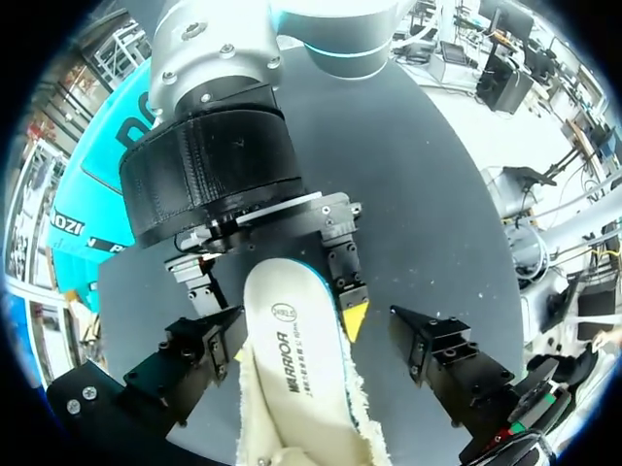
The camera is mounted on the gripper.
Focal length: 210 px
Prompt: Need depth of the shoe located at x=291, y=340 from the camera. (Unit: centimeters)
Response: about 10.9 cm

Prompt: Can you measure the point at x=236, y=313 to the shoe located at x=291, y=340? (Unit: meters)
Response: about 0.036 m

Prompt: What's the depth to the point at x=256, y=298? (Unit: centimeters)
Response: about 11.4 cm

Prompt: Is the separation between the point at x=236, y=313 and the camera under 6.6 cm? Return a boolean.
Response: false

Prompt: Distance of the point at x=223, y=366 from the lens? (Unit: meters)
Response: about 0.072 m

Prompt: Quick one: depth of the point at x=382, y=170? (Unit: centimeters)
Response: about 19.7 cm

